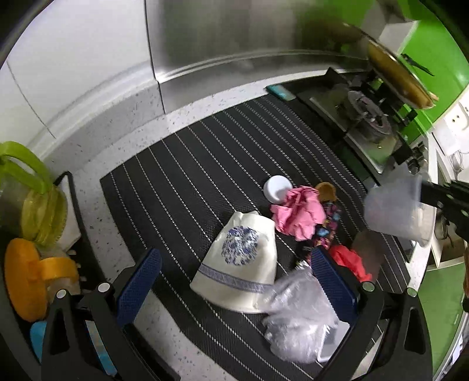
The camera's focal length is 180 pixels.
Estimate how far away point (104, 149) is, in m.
0.200
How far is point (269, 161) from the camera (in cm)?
22.4
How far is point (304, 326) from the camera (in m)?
0.123
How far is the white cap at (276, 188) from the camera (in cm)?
21.1
